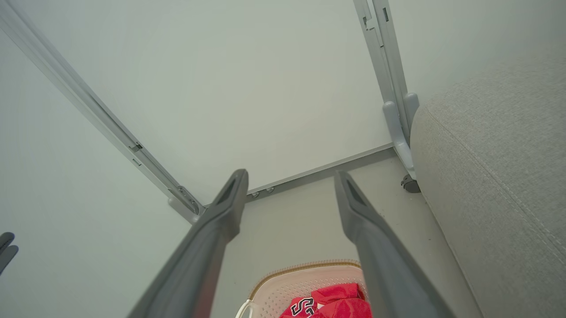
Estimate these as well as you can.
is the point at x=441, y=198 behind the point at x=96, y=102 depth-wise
no

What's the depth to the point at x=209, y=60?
28.1 in

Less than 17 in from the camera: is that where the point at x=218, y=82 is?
no

